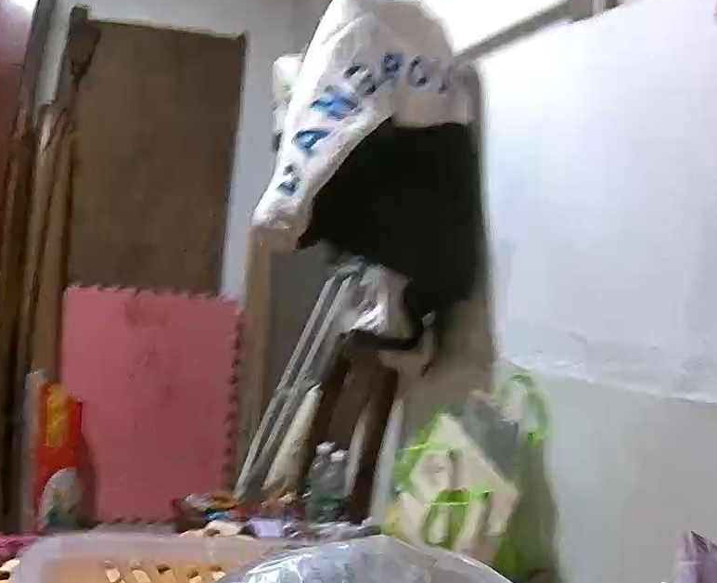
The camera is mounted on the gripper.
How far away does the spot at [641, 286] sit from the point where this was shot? 101.7 cm
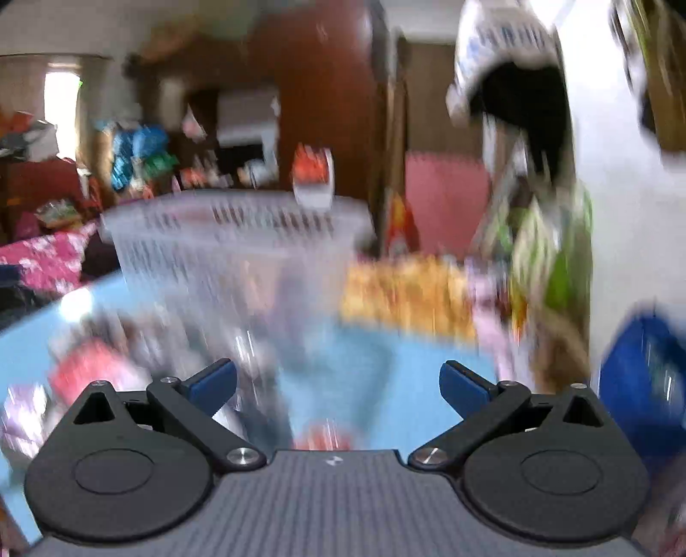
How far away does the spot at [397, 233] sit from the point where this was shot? 248.6 cm
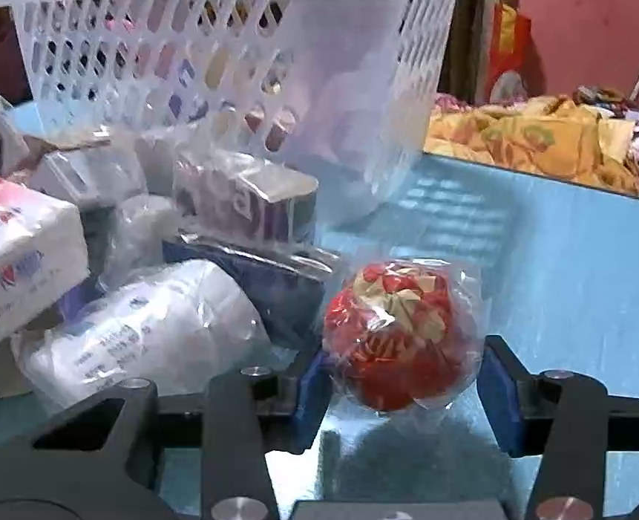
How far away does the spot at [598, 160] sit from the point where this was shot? 79.8 cm
